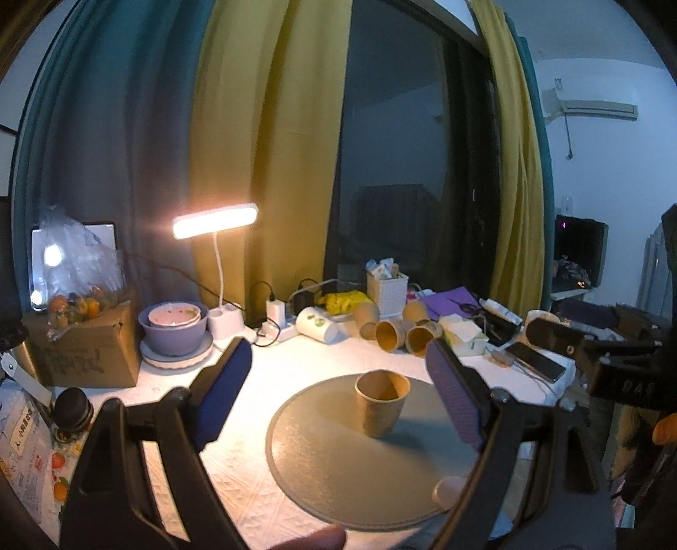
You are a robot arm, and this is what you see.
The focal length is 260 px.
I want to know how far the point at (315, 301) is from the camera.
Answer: Around 0.73 m
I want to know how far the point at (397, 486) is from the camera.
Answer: Around 0.23 m
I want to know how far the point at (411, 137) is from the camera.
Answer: Around 0.85 m
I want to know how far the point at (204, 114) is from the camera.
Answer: Around 0.40 m
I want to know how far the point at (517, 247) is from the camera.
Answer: Around 1.08 m
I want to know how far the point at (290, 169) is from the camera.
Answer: Around 0.56 m
